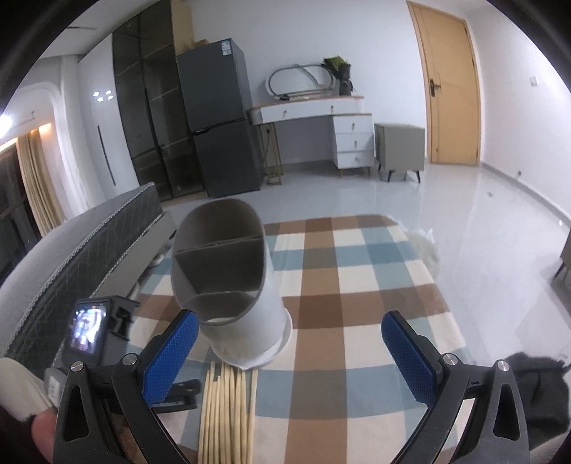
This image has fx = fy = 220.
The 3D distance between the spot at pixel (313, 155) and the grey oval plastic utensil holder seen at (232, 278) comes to 2.20 m.
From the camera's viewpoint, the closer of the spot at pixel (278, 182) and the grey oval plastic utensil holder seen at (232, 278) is the grey oval plastic utensil holder seen at (232, 278).
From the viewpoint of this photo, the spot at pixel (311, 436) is 0.17 m away.
